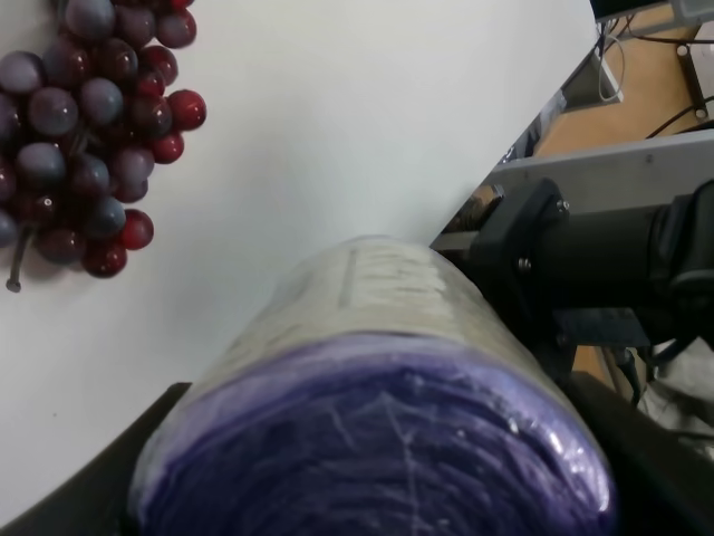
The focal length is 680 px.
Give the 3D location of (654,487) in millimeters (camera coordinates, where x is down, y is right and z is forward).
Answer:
(23, 31, 73)

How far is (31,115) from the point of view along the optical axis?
0.262 m

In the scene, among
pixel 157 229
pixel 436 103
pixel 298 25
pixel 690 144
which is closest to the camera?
pixel 157 229

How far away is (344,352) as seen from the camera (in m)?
0.074

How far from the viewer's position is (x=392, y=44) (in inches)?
18.76

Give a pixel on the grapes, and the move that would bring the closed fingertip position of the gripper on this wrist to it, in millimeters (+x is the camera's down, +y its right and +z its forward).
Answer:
[90,124], offset (-85, -111, 154)

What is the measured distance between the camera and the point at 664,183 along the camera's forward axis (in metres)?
0.803

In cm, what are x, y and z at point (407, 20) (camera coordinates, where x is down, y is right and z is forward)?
(-17.7, 3.4, 48.9)

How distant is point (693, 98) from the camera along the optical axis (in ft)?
7.118

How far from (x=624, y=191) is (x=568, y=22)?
25.6cm

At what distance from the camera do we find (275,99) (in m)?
0.402

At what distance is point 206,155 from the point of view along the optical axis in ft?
1.204

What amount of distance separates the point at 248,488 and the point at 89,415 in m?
0.277

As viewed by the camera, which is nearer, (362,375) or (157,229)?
(362,375)

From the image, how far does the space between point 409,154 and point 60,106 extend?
273mm

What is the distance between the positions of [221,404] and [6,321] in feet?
0.854

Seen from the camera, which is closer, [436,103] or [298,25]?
[298,25]

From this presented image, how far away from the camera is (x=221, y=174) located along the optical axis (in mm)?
374
